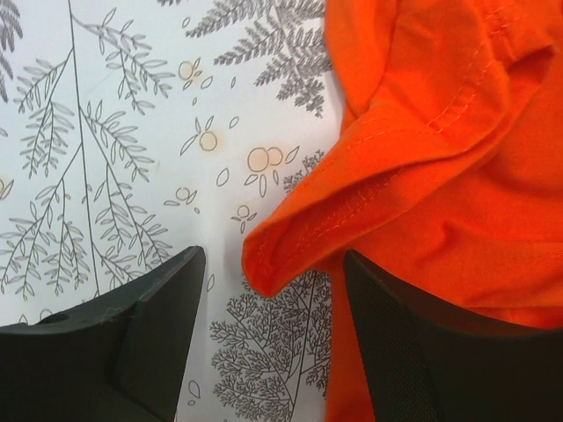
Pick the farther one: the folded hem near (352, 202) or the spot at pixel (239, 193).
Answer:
Probably the spot at pixel (239, 193).
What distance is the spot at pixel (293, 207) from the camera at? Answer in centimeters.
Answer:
Roughly 11.5cm from the viewpoint.
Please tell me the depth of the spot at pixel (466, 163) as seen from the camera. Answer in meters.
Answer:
The camera is 0.107m from the spot at pixel (466, 163).
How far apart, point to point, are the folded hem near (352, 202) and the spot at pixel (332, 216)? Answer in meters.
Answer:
Straight line: 0.009m.
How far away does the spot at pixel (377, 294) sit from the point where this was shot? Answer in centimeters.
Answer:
Roughly 9.9cm from the viewpoint.
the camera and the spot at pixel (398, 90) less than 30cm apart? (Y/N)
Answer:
Y.
